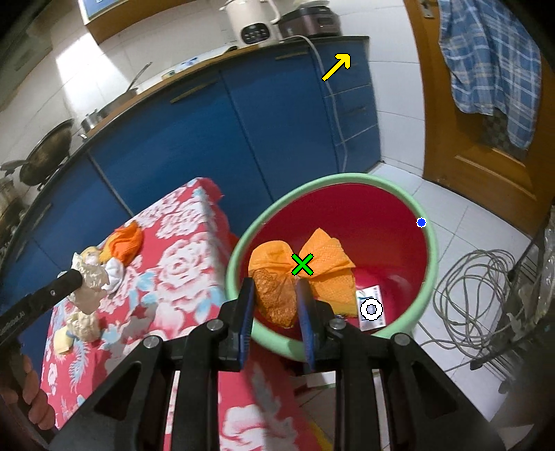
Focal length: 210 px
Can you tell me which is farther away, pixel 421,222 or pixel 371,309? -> Pixel 371,309.
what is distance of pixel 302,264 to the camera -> 12.8 cm.
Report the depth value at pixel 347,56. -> 69.0 cm.
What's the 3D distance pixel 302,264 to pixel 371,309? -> 31.5 cm.
